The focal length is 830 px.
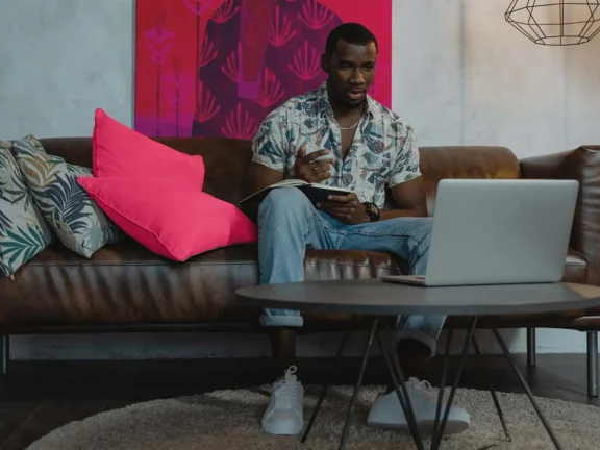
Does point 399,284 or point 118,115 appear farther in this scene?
point 118,115

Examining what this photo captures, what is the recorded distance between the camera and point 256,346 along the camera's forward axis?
3.24 m

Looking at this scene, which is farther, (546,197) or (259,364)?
(259,364)

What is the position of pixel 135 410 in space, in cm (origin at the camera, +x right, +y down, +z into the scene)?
(-42, 48, 213)

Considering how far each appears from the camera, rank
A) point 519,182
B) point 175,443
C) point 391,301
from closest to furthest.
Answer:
point 391,301 < point 519,182 < point 175,443

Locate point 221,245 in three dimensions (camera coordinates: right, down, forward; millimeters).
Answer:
(-224, 58, 2361)

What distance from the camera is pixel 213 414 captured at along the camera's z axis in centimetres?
209

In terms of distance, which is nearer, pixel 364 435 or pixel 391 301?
pixel 391 301

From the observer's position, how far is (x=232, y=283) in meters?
2.32

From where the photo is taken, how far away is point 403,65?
3.35 meters

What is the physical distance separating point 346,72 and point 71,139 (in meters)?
1.01

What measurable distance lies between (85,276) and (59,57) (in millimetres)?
1281

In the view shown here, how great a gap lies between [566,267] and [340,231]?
0.67 meters

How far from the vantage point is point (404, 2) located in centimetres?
334

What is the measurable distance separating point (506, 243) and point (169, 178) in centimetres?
143

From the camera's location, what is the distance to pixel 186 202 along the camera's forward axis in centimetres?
239

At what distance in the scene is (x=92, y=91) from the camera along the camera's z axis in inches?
129

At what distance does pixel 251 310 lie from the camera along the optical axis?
2302mm

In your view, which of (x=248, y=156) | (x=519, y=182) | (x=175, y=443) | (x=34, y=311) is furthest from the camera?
(x=248, y=156)

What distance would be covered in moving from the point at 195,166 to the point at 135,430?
1120mm

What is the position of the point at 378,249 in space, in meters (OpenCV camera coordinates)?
(0.22, 0.07, 2.36)

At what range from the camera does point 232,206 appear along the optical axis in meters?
2.47

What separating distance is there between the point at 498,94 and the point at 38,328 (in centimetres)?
204
